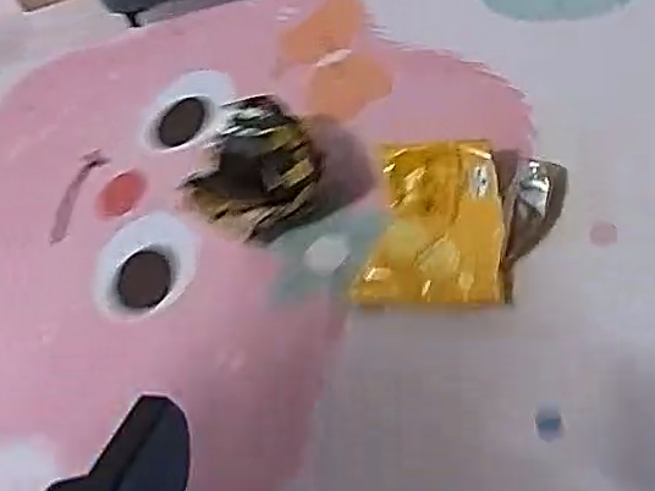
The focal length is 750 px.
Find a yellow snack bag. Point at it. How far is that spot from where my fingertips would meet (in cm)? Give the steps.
Where the fingertips would meet: pixel (430, 411), depth ≈ 12.9 cm
Yellow snack bag: pixel (438, 253), depth ≈ 32.3 cm
Forward = object depth - fingertip depth = 32.3 - 12.9 = 19.4 cm
Right of the fingertips ≈ 0.5 cm
Down from the fingertips ≈ -1.6 cm
Total distance = √(forward² + right² + down²) = √(19.4² + 0.5² + (-1.6)²) = 19.5 cm
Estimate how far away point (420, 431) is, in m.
0.29
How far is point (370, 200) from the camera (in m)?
0.37
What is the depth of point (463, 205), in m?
0.33
